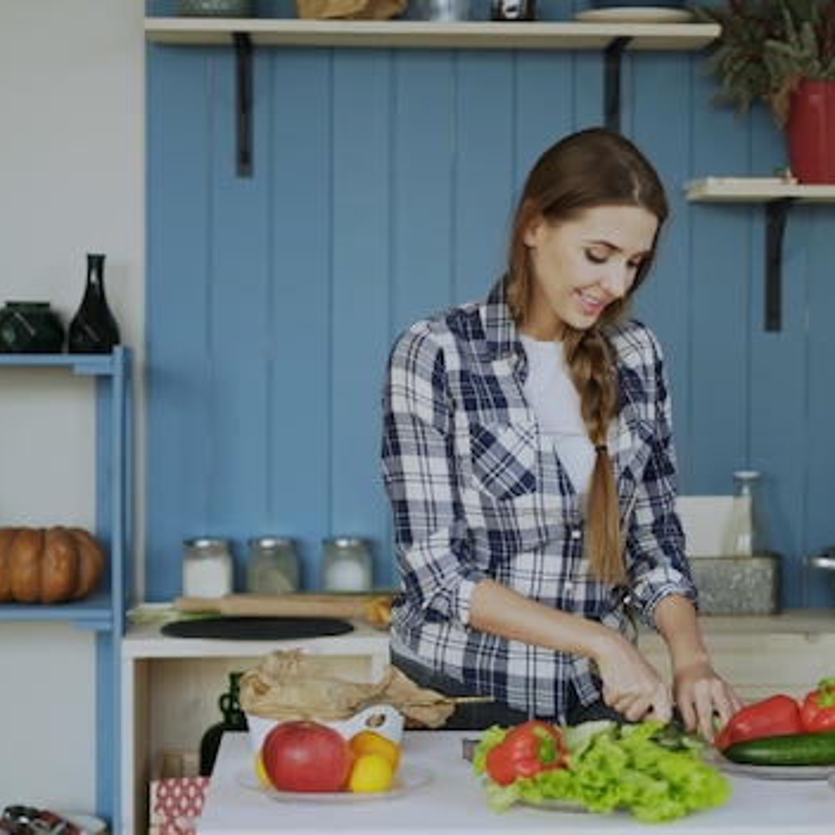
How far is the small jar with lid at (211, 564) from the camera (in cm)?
414.8
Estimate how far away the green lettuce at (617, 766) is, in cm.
215.4
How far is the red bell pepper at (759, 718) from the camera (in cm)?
242.8
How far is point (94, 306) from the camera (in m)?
4.039
